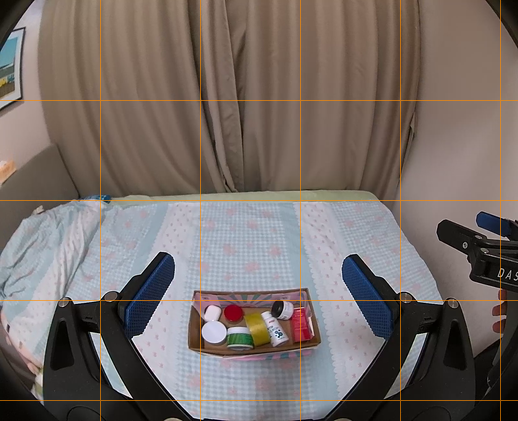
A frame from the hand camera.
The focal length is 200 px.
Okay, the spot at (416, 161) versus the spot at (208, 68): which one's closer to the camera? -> The spot at (208, 68), I think.
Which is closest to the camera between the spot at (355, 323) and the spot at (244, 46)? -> The spot at (355, 323) is in front.
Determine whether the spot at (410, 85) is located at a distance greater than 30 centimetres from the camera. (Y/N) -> Y.
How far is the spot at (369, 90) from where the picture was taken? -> Depth: 71.3 centimetres.
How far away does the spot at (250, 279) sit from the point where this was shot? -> It's 62.4 centimetres away.
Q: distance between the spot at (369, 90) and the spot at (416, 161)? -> 44.4 centimetres or so.
